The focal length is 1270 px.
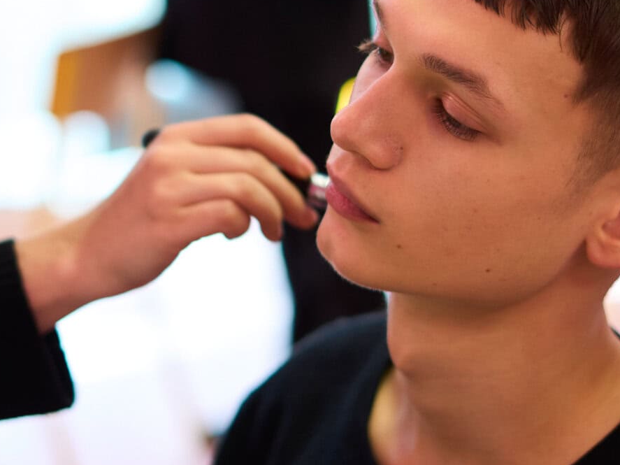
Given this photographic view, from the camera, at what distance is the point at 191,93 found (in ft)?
8.16

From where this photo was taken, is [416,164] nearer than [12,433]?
Yes

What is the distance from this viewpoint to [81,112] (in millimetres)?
2417

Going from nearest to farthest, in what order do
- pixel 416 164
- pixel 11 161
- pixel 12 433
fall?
pixel 416 164 < pixel 12 433 < pixel 11 161

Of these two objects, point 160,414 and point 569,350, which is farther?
point 160,414

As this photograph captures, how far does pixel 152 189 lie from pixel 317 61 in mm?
1209

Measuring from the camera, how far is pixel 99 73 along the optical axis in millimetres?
2336

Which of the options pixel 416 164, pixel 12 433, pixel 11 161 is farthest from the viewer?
pixel 11 161

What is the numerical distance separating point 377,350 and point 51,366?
0.28 metres

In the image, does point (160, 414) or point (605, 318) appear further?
point (160, 414)

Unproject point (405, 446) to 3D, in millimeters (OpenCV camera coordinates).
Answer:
(68, 153, 933)

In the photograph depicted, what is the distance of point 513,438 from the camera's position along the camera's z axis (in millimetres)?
873

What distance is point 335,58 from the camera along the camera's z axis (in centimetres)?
202

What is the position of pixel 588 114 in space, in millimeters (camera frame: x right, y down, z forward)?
(164, -71, 774)

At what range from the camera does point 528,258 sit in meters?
0.82

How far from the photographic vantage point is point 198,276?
3541 mm

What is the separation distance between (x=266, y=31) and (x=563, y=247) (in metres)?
1.26

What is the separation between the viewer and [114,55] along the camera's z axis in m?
2.32

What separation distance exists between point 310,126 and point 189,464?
2.77 ft

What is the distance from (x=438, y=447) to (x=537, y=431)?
0.25 feet

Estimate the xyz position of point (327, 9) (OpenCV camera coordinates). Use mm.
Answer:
(28, -352, 2008)

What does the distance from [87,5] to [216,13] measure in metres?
2.46

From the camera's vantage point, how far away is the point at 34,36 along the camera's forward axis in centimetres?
426
